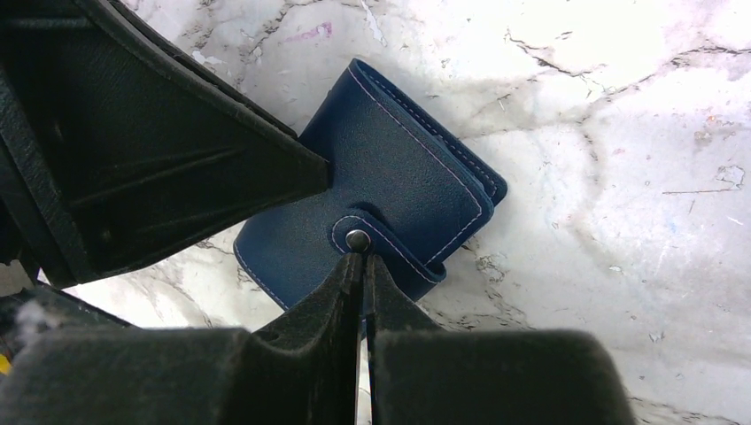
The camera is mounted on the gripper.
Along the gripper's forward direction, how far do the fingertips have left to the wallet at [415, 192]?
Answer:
Still 12 mm.
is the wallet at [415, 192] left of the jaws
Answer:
No
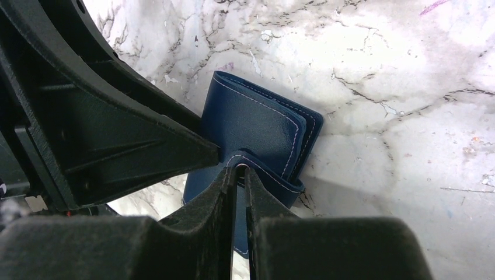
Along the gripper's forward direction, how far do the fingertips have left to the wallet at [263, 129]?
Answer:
Still 15 mm.
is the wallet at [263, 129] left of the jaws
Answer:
No
